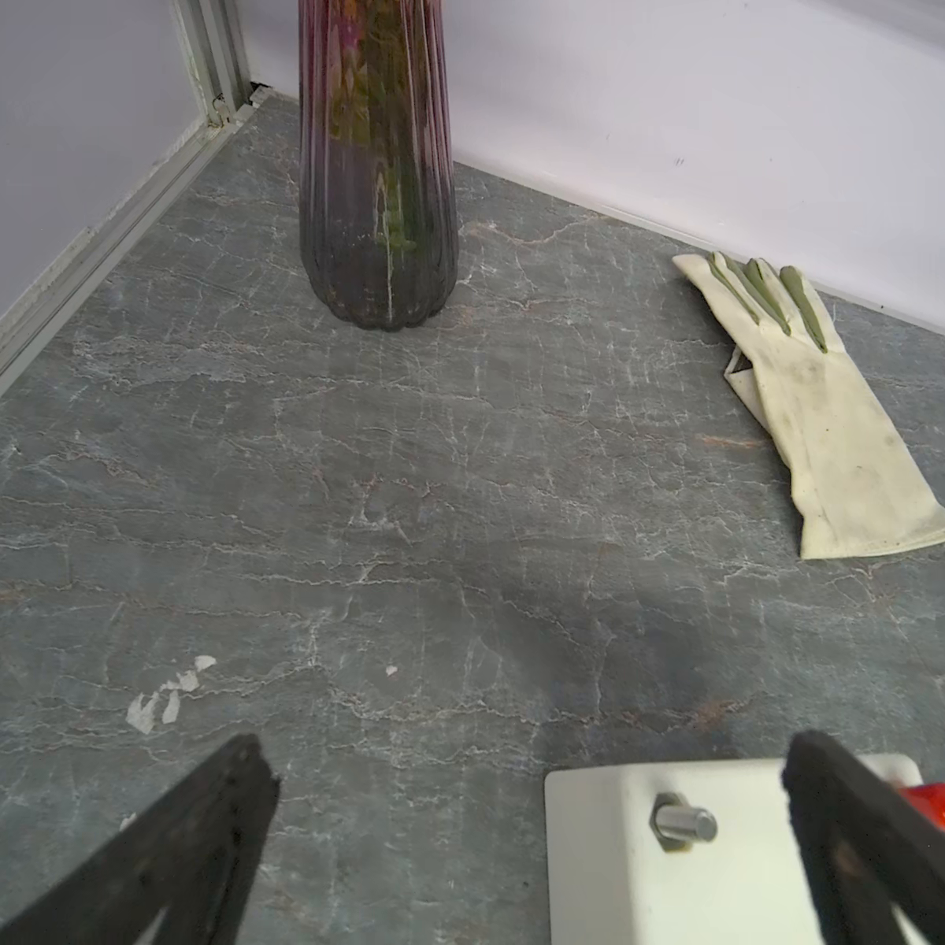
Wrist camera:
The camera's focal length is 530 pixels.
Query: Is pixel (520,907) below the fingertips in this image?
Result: yes
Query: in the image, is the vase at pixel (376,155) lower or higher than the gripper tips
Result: higher
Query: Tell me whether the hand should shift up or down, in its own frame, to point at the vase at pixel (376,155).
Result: up
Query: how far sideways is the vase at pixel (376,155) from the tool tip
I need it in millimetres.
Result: left: 74
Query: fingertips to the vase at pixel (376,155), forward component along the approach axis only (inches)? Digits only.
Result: 10.1
